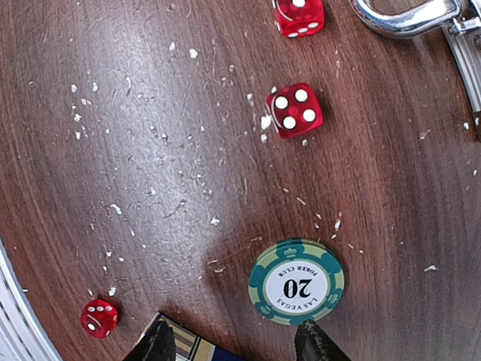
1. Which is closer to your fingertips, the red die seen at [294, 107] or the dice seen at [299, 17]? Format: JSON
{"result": "red die"}
